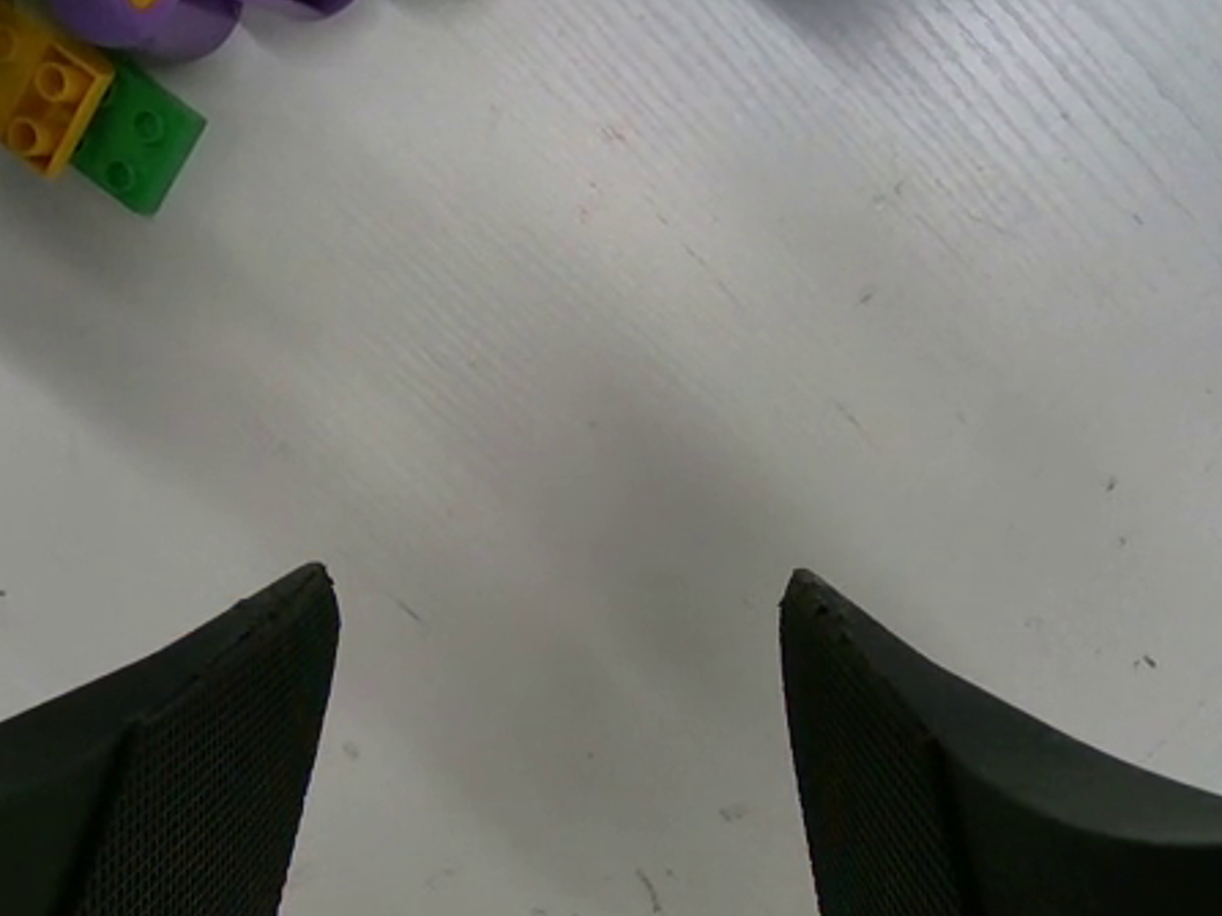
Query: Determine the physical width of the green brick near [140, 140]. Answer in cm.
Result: 2.4 centimeters
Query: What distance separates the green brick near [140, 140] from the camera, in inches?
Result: 11.2 inches
